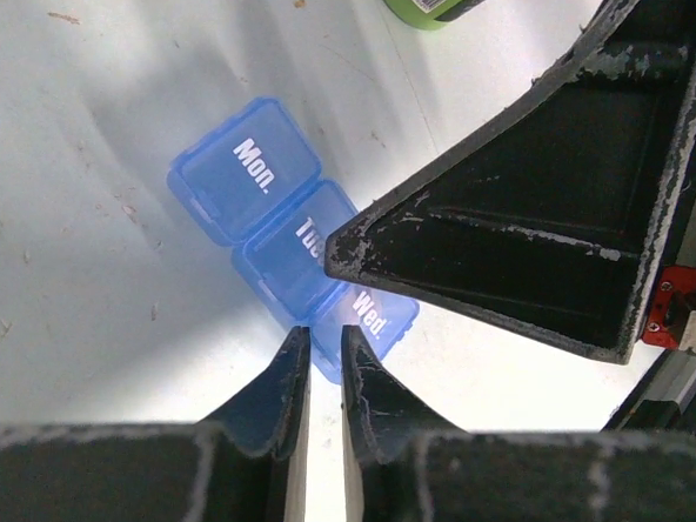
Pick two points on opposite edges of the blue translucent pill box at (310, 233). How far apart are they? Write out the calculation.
Real size ≈ 4.1 cm
Edge pixels: (246, 281), (351, 204)
Apparent size = √((351 - 246)² + (281 - 204)²) = 130 px
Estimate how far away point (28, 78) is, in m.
0.13
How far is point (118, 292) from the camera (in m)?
0.14
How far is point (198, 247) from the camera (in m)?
0.15
